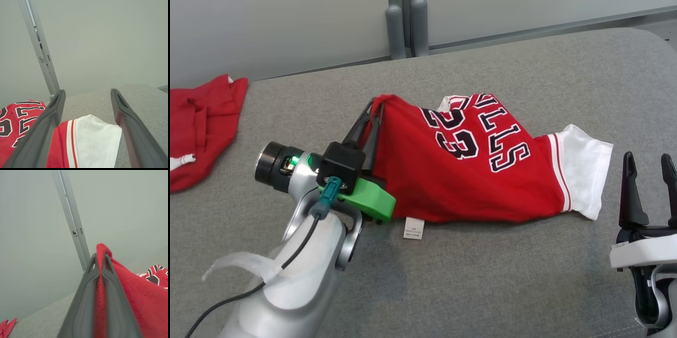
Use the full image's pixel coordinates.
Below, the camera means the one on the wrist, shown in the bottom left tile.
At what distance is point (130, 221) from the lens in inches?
26.86

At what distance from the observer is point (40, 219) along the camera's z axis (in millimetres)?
496

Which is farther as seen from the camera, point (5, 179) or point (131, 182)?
point (131, 182)

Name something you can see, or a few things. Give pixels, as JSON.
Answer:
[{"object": "red fabric", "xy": [157, 310]}]

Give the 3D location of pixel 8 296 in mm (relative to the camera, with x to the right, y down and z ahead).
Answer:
(-333, 188, 537)

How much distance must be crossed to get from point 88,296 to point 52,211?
1.655 ft

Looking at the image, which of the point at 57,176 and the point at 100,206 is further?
the point at 100,206

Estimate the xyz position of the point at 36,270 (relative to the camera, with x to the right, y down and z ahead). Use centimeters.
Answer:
(-21.7, 7.6, 55.1)

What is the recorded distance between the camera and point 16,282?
0.533m

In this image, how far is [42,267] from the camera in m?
0.557

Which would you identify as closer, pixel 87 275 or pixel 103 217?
pixel 87 275

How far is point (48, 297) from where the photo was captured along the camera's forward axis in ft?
2.012

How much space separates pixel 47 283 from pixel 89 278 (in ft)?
1.824

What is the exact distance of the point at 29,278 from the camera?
21.64 inches

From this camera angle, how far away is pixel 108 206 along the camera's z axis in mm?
597

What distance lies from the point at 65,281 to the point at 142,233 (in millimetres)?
594

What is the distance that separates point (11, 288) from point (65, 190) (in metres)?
0.501

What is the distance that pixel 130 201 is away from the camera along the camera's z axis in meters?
0.642
